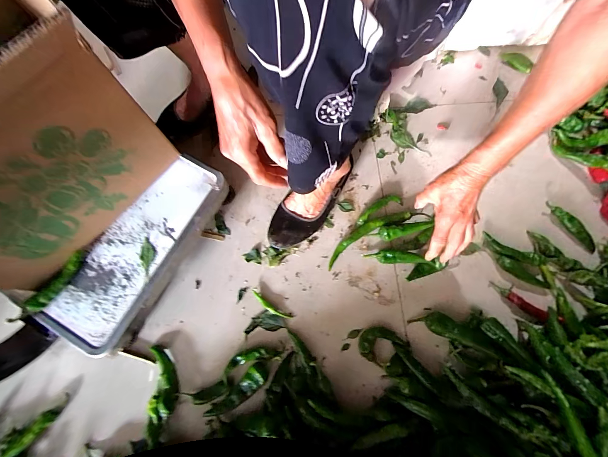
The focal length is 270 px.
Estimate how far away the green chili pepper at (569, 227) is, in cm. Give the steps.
Edge pixels: (547, 202), (595, 247)
True size ≈ 13.3 cm
Size in the image = sqrt((595 - 547)^2 + (247 - 202)^2) = 66 px
Distance from the camera = focal length * true size / size in the image = 270 * 13.3 / 66 = 54.4 cm
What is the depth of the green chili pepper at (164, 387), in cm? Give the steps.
Edge pixels: (162, 346), (160, 420)
True size ≈ 12.8 cm
Size in the image = sqrt((162 - 160)^2 + (420 - 346)^2) = 74 px
Distance from the camera = focal length * true size / size in the image = 270 * 12.8 / 74 = 46.7 cm
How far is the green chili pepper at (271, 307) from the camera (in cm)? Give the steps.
Edge pixels: (252, 290), (291, 318)
True size ≈ 8.9 cm
Size in the image = sqrt((291 - 252)^2 + (318 - 290)^2) = 48 px
Distance from the camera = focal length * true size / size in the image = 270 * 8.9 / 48 = 50.1 cm
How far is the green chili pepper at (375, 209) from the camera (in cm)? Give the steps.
Edge pixels: (356, 222), (401, 198)
True size ≈ 10.3 cm
Size in the image = sqrt((401 - 356)^2 + (222 - 198)^2) = 51 px
Distance from the camera = focal length * true size / size in the image = 270 * 10.3 / 51 = 54.5 cm
